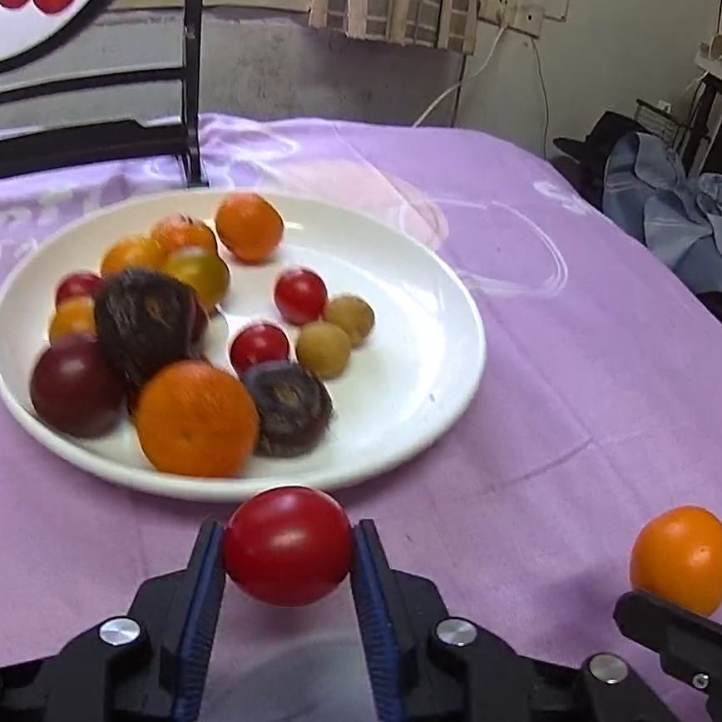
### Relative to the white plate at <427, 363>, tell me if the red tomato at <289, 546> is right or left in the image.
left

### Would a person carrying the orange at <682, 560> over to the red tomato at <289, 546> have to move it toward the right or the left side of the photo?
left

### Is the red tomato at <289, 546> narrow enough for gripper fingers that max out at 0.01 m?
No

### Looking at the orange at <682, 560>, would the white plate at <427, 363> have to come closer to the camera or go farther from it to end up there?
closer

### Does sliding the white plate at <427, 363> across to the red tomato at <289, 546> bring it closer to the camera or take it farther from the camera?
closer

### Is the white plate at <427, 363> located up or down from the red tomato at <289, 546>, as seen in the picture?
up

### When the white plate at <427, 363> is moved to the orange at <682, 560>, is the motion up or down in the image?
down

